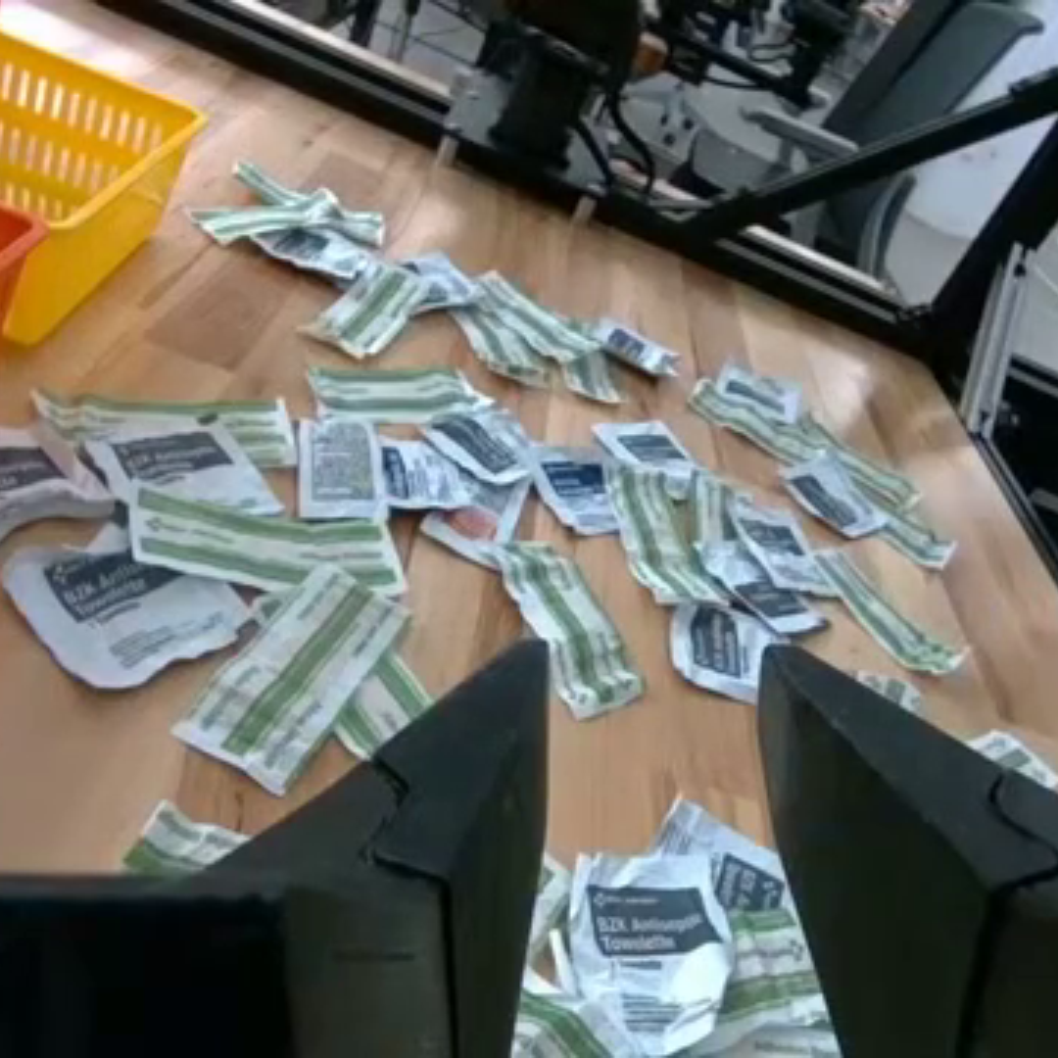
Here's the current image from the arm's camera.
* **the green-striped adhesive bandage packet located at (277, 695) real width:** 3.4cm.
